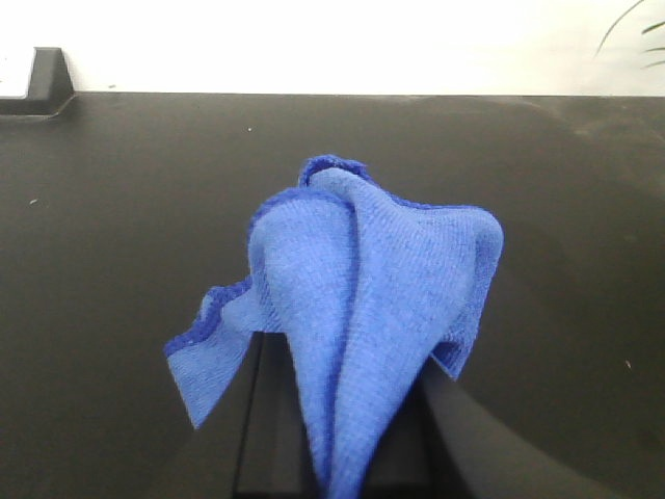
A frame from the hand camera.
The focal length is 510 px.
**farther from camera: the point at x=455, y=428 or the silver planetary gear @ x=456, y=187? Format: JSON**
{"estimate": null}

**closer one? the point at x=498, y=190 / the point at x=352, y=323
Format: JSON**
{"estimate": "point at x=352, y=323"}

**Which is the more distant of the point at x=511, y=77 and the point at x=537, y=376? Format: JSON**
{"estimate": "point at x=511, y=77"}

